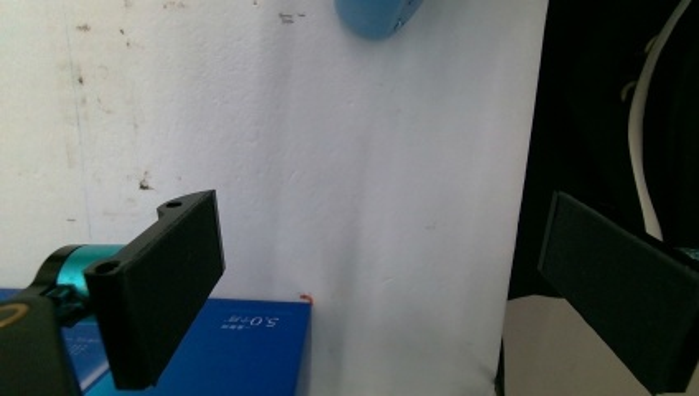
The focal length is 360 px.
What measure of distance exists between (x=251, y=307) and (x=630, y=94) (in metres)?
0.372

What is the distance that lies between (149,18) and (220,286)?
0.179 meters

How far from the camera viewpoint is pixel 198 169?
23.7 centimetres

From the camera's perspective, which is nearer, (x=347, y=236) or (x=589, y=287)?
(x=589, y=287)

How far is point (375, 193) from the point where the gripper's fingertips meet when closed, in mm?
130

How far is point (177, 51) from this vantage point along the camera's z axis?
223 mm

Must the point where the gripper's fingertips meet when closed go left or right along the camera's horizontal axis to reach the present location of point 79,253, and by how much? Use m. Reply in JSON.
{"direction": "left", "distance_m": 0.068}

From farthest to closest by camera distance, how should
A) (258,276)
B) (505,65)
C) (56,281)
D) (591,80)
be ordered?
(591,80) > (258,276) > (505,65) > (56,281)

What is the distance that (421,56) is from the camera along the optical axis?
0.743 ft

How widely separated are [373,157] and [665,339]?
0.186 meters

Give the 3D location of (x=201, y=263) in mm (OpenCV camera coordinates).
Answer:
(-37, 16, 90)

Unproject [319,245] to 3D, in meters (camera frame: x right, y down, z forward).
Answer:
(-0.021, 0.033, 0.249)

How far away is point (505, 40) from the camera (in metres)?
0.225

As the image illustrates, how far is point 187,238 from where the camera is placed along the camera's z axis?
0.272 ft

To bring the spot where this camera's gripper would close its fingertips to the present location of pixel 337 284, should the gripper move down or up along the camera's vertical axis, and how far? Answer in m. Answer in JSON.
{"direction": "down", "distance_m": 0.054}

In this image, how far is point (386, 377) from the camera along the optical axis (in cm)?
27.0

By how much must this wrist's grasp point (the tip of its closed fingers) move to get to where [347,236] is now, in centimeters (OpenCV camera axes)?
(-1.1, 1.9, 13.5)

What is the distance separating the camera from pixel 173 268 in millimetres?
77

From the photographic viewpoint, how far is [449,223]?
0.814 ft

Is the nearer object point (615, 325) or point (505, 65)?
point (615, 325)

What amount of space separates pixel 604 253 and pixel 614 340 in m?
0.018

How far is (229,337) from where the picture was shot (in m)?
0.211

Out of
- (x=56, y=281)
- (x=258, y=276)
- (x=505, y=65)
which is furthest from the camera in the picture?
(x=258, y=276)

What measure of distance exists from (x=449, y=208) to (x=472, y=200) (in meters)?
0.017

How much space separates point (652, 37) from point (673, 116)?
7.8 cm

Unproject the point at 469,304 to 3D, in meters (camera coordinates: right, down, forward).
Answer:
(0.087, 0.077, 0.260)
